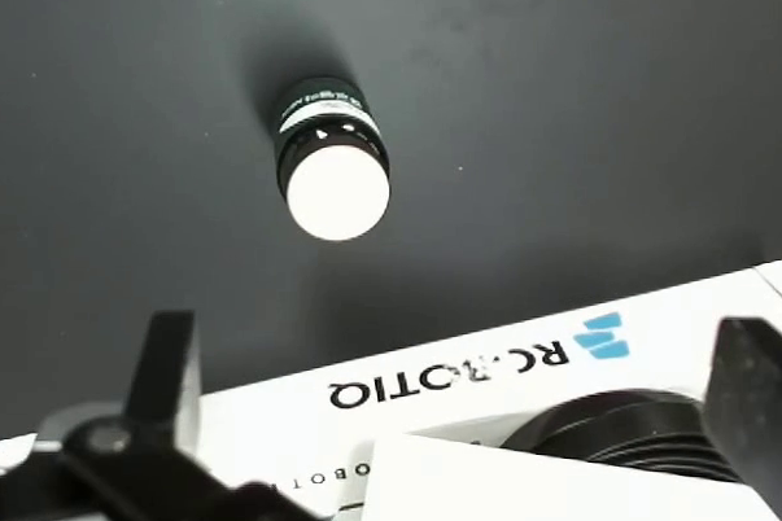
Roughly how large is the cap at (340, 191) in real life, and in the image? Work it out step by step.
Actual size ≈ 5.5 cm
Edges: (285, 191), (389, 191)
Apparent size = 389 - 285 = 104 px
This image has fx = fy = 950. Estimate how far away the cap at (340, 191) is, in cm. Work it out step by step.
Distance = focal length × actual size / apparent size = 950 × 5.5 / 104 = 50.2 cm
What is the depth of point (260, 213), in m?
0.63
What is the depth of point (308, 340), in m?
0.68
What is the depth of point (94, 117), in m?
0.60
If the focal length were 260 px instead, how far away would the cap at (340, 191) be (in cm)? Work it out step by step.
Distance = focal length × actual size / apparent size = 260 × 5.5 / 104 = 13.8 cm
